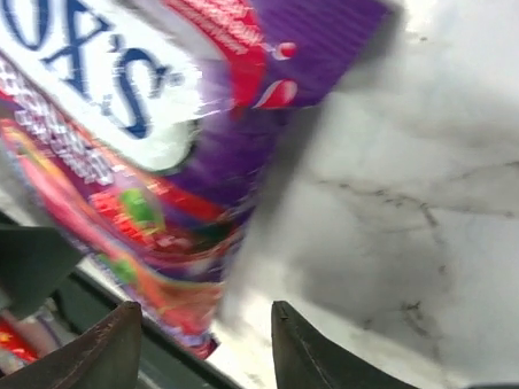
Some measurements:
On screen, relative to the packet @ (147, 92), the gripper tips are lower.
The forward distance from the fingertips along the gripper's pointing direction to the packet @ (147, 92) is 0.8 cm.
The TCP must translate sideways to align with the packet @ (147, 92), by 1.0 cm to the left.
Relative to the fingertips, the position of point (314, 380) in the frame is lower.
